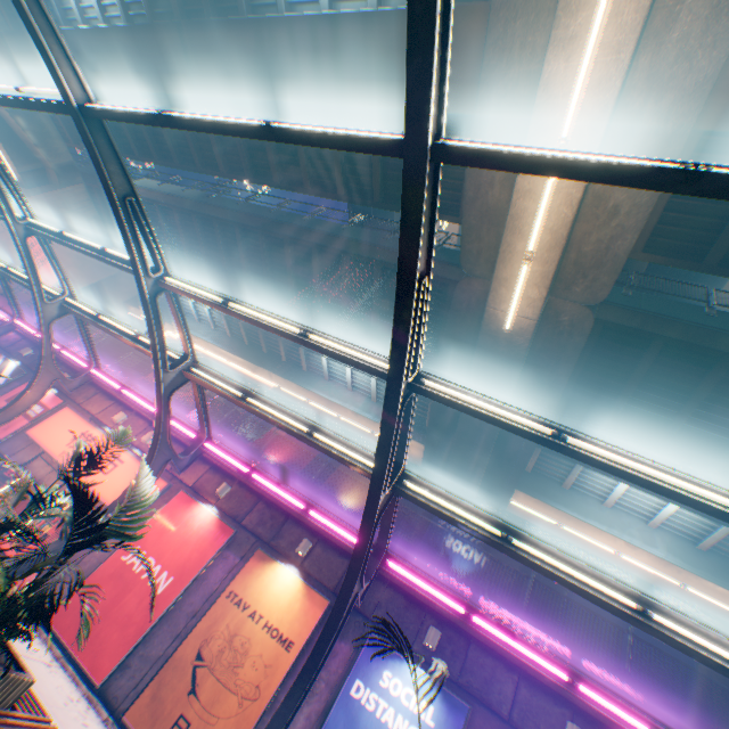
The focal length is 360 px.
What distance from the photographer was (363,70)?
34.1 feet

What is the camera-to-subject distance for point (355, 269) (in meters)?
17.1

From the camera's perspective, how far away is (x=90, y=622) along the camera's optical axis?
476 cm

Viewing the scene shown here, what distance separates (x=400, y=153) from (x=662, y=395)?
13.7m

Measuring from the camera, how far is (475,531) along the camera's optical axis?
7.22 meters

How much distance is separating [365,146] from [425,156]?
822mm

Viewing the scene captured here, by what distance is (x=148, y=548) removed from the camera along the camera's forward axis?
10906 millimetres

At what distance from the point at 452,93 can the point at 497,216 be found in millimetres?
3346

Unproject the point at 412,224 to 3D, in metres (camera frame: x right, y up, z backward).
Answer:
(0.59, 1.70, -4.44)

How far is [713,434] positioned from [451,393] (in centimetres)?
1241

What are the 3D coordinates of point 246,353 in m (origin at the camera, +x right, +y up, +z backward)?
(-8.14, 0.75, -25.16)

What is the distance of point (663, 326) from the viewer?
1191 centimetres

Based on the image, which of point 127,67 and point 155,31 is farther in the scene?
point 127,67

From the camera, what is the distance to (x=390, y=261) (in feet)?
51.6

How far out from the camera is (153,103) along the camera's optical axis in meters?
17.3

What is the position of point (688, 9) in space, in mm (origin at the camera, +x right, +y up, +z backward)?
(5602, 6133, -6301)

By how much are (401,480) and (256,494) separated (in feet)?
20.6

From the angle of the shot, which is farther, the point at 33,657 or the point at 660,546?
the point at 660,546

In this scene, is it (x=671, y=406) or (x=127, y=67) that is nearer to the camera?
(x=671, y=406)

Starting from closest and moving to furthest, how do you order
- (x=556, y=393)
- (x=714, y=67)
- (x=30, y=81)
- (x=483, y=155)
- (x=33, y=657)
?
1. (x=483, y=155)
2. (x=714, y=67)
3. (x=33, y=657)
4. (x=556, y=393)
5. (x=30, y=81)

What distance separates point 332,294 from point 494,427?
1032 centimetres

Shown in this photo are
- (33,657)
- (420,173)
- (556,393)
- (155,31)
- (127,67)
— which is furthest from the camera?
(127,67)

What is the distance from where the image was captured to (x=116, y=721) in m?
8.20
